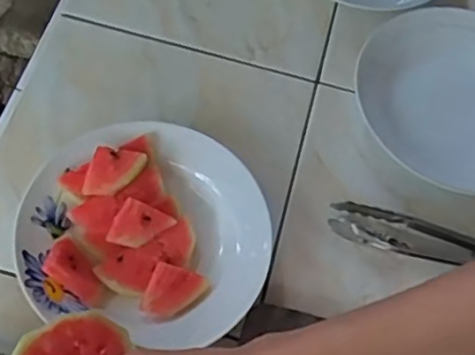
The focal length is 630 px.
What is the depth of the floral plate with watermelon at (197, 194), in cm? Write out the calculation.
Opposite edges: (15, 236), (271, 236)
Actual span ≈ 23.6 cm
Apparent span = 271 - 15 = 256 px
Distance from the camera = focal length * actual span / apparent span = 630 * 23.6 / 256 = 58.1 cm
